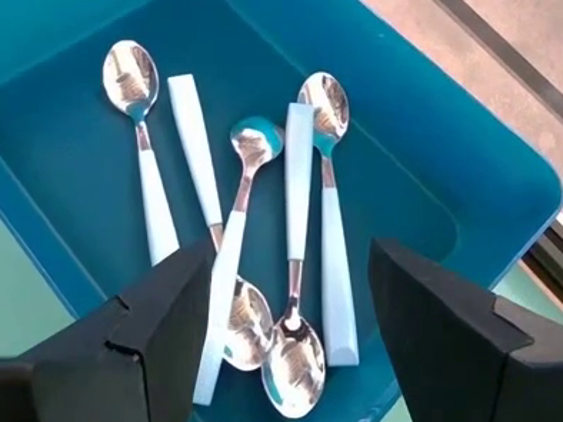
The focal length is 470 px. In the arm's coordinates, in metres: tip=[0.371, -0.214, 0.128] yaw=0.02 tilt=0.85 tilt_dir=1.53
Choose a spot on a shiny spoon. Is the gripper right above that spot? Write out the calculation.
Shiny spoon: at (293, 371)
Going straight down, the gripper lands at: (264, 342)
Error right in the picture ≈ 0.013 m
Error up in the picture ≈ -0.012 m
Picture right, in the arm's axes = (cos(yaw), sin(yaw)) = (cos(0.02), sin(0.02)) = (1.000, 0.020)
Picture up, in the arm's axes = (-sin(yaw), cos(yaw)) = (-0.020, 1.000)
Move = error right × picture right + error up × picture up = 0.013 × (1.000, 0.020) + (-0.012) × (-0.020, 1.000) = (0.013, -0.012) m
Target = tip + move = (0.371, -0.214) + (0.013, -0.012) = (0.384, -0.226) m
Distance to move = √(0.013² + (-0.012)²) = 0.018 m
Lined up (within 0.02 m)? 0.018 < 0.02, so yes
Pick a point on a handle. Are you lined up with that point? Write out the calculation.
Handle: at (229, 251)
Going straight down, the gripper lands at: (264, 342)
Error right in the picture ≈ -0.017 m
Error up in the picture ≈ 0.042 m
Picture right, in the arm's axes = (cos(yaw), sin(yaw)) = (cos(0.02), sin(0.02)) = (1.000, 0.020)
Picture up, in the arm's axes = (-sin(yaw), cos(yaw)) = (-0.020, 1.000)
Move = error right × picture right + error up × picture up = -0.017 × (1.000, 0.020) + 0.042 × (-0.020, 1.000) = (-0.018, 0.042) m
Target = tip + move = (0.371, -0.214) + (-0.018, 0.042) = (0.353, -0.172) m
Distance to move = √((-0.018)² + 0.042²) = 0.046 m
Lined up (within 0.02 m)? 0.046 ≥ 0.02, so no
